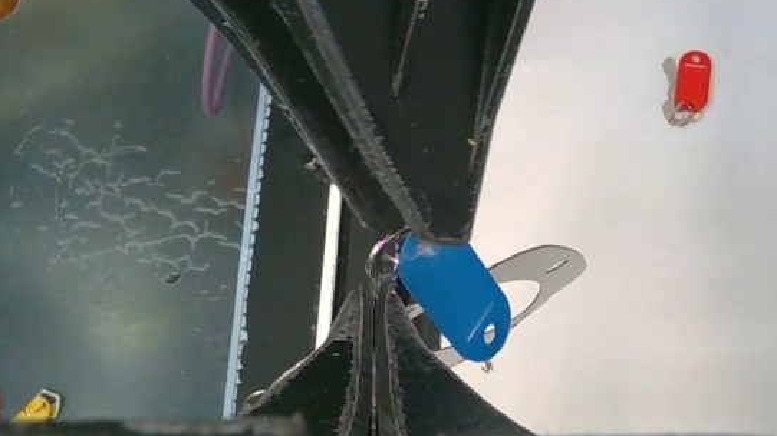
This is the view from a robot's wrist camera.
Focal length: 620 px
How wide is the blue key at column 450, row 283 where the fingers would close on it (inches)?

0.8 inches.

